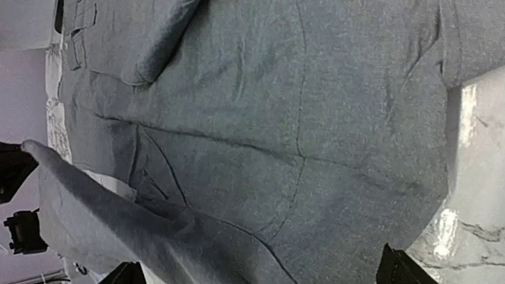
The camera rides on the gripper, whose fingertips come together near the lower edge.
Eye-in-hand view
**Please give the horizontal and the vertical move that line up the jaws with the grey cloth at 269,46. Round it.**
Right 1 cm, up 4 cm

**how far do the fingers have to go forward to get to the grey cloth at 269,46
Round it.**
14 cm

